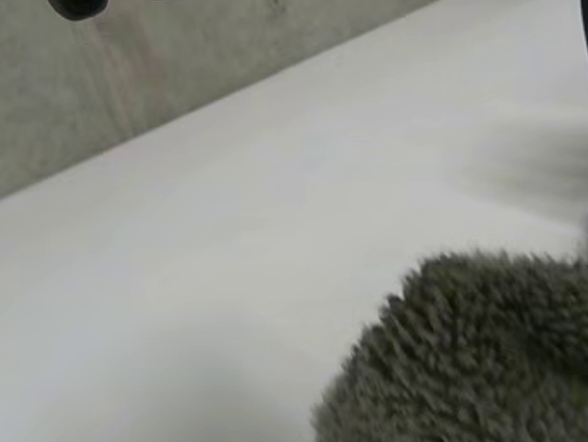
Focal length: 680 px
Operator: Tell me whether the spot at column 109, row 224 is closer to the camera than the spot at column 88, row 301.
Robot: No
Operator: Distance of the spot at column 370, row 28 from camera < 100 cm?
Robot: Yes
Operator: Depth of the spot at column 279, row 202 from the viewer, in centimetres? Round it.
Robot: 52
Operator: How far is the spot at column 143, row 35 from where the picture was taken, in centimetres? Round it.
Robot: 70
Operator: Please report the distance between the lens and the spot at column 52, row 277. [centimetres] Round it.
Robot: 52
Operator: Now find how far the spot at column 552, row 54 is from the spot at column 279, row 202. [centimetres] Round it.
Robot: 32
